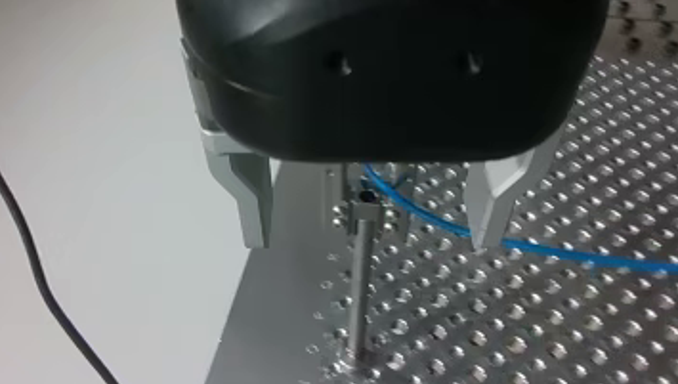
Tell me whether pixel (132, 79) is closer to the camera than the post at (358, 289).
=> No
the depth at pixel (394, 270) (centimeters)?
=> 33.1 centimeters
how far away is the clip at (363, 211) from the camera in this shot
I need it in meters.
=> 0.204 meters
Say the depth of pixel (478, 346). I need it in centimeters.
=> 29.9 centimeters
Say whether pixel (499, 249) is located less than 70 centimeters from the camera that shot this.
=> Yes
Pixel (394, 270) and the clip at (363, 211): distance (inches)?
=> 5.3 inches
